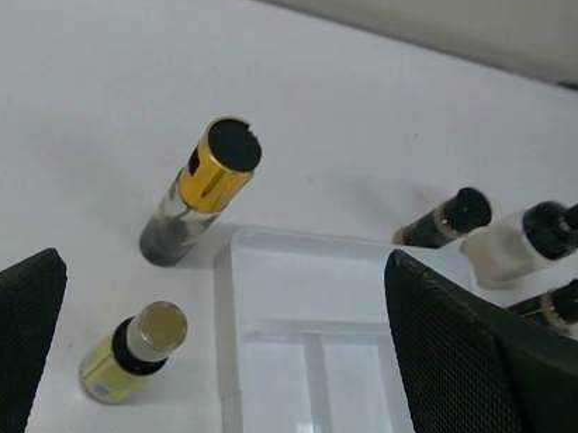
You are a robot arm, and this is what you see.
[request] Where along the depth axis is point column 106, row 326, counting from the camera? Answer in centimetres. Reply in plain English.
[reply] 42.4 centimetres, roughly.
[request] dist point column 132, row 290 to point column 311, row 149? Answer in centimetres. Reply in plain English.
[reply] Just about 25.6 centimetres.
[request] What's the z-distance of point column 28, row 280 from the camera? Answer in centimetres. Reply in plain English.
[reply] Close to 12.0 centimetres.
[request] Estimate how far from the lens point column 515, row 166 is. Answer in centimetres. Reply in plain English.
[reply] 77.0 centimetres.
